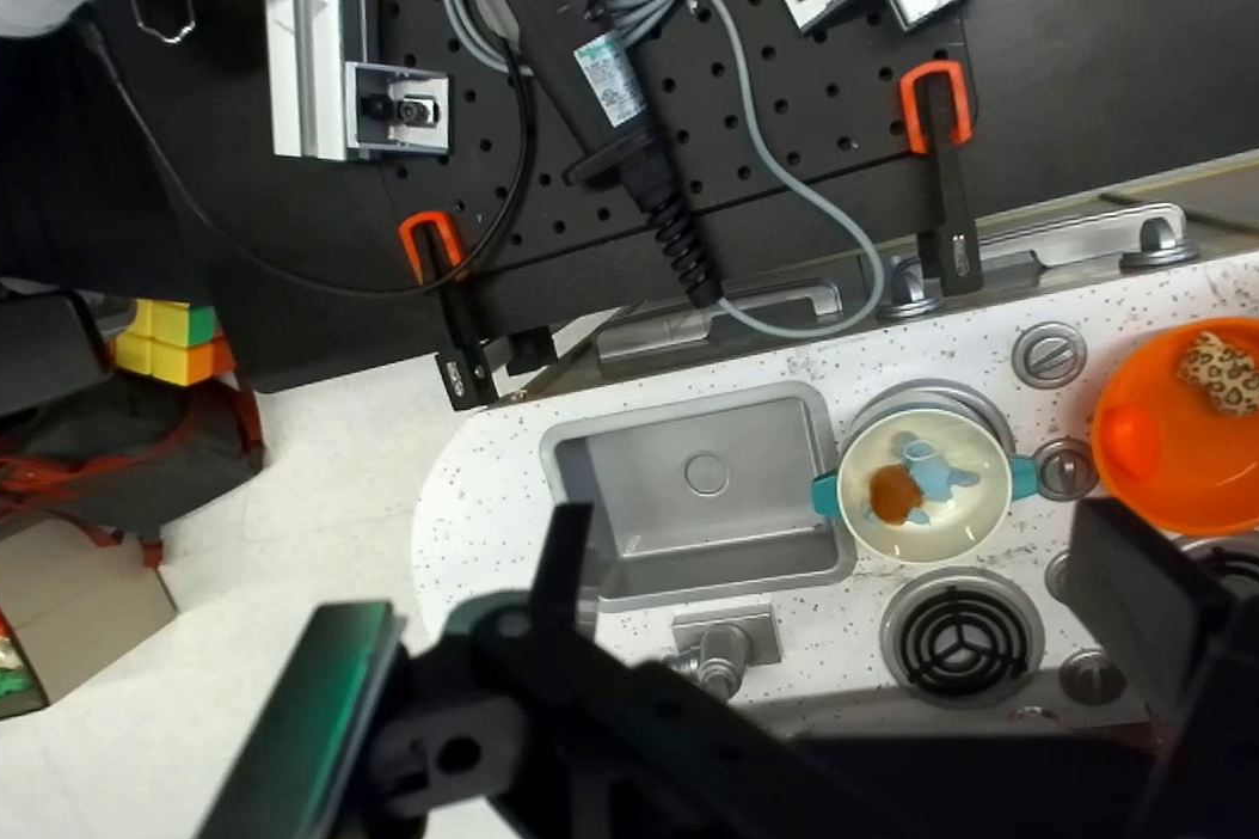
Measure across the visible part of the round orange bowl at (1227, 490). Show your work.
True size: about 15.8 cm
Edge pixels: (1190, 321), (1247, 530)
Apparent size = sqrt((1247 - 1190)^2 + (530 - 321)^2) = 217 px
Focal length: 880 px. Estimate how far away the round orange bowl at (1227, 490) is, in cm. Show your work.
Depth = focal length * true size / apparent size = 880 * 15.8 / 217 = 64.1 cm
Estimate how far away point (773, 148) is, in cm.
46.2
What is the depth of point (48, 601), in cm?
155.9
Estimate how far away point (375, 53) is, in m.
0.474
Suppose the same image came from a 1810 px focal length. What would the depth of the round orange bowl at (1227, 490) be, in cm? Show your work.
Depth = focal length * true size / apparent size = 1810 * 15.8 / 217 = 131.8 cm
